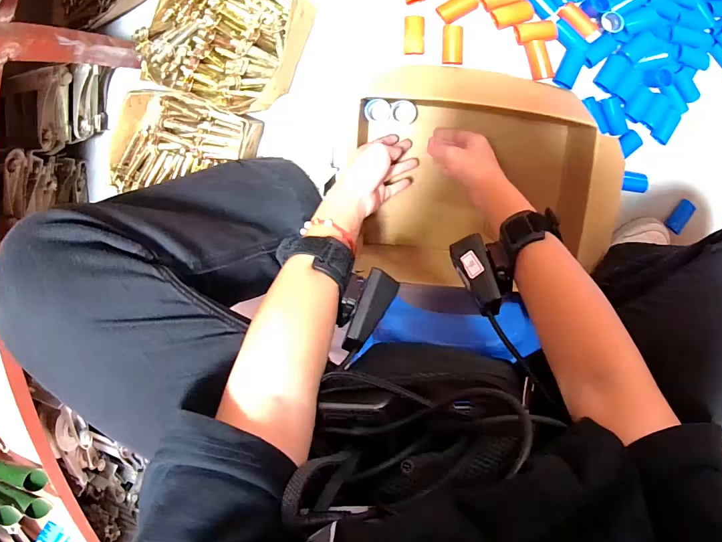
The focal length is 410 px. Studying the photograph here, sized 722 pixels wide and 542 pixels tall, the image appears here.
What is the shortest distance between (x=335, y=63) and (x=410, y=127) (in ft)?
0.426

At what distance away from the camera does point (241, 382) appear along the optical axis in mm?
231

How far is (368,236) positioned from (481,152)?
23.6 cm

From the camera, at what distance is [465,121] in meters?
0.547

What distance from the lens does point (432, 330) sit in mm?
439

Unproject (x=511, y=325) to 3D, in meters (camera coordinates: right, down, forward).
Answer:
(0.136, 0.050, 0.355)

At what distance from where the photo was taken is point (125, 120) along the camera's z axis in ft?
1.596

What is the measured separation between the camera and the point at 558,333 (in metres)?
0.266

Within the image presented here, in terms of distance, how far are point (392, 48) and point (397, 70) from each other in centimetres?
3.1

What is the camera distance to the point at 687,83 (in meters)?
0.377

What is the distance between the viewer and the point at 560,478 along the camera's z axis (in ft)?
0.549

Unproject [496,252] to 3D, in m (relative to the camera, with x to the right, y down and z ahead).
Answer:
(0.116, -0.016, 0.340)

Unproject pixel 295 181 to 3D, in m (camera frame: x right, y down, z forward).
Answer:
(-0.074, -0.098, 0.444)

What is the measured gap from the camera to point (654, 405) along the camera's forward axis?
0.190 meters

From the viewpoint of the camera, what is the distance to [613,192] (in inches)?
17.58
